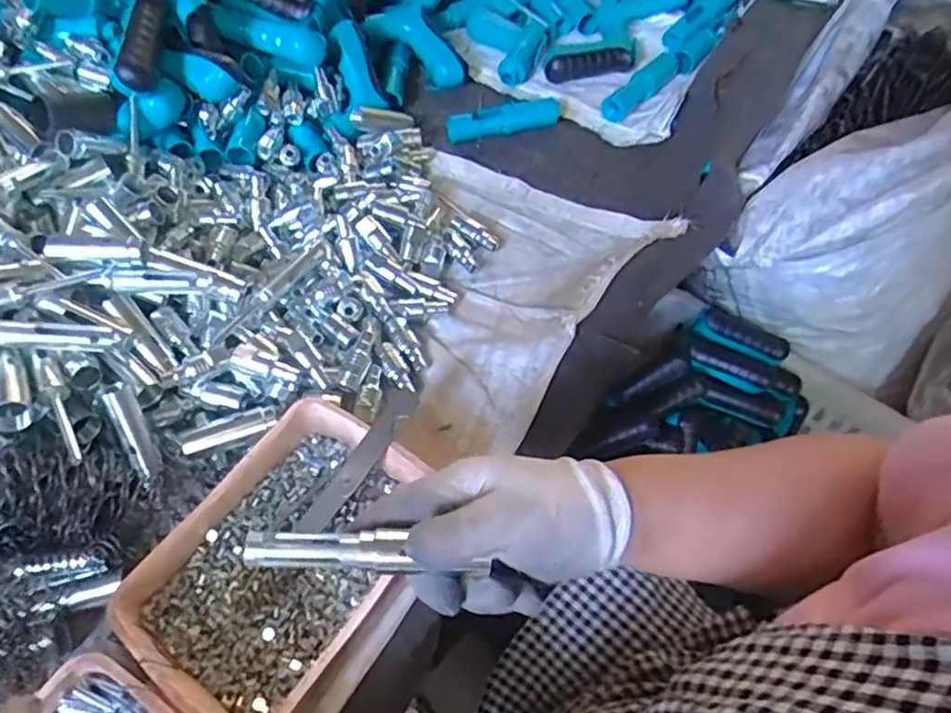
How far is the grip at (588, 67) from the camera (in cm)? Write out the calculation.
Opposite edges: (544, 71), (631, 56)
Real size ≈ 10.6 cm
Apparent size = √((631 − 544)² + (71 − 56)²) = 88 px
Focal length ≈ 650 px
Distance from the camera = focal length × real size / apparent size = 650 × 10.6 / 88 = 78.3 cm
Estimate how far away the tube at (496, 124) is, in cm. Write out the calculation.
Opposite edges: (447, 130), (560, 108)
Real size ≈ 12.8 cm
Apparent size = √((560 − 447)² + (130 − 108)²) = 115 px
Distance from the camera = focal length × real size / apparent size = 650 × 12.8 / 115 = 72.3 cm
